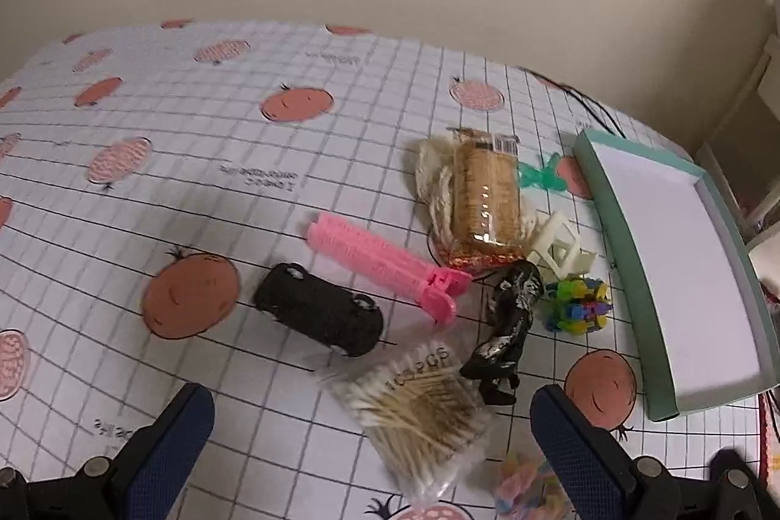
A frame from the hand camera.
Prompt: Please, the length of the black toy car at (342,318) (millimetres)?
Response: Roughly 73 mm at its longest.

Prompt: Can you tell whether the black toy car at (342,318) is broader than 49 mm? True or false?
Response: False

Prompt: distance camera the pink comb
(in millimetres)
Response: Around 226 mm.

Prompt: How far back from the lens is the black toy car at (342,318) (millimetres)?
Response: Estimated at 203 mm.

